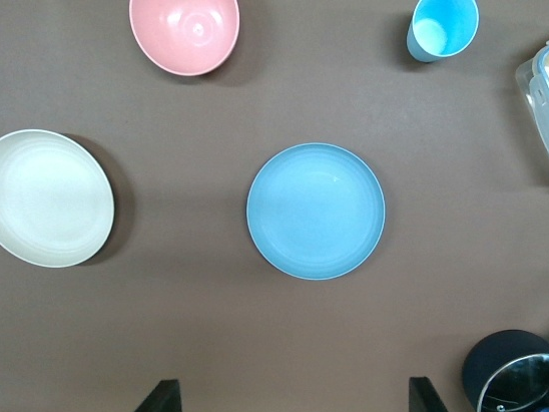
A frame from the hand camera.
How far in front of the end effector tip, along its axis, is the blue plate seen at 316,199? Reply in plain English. Moving straight along its axis, the tool tip reaches the level of the blue plate seen at 316,199 after 0.413 meters.
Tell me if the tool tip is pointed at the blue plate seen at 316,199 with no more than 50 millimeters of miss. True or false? False.
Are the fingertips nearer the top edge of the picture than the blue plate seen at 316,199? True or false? False.
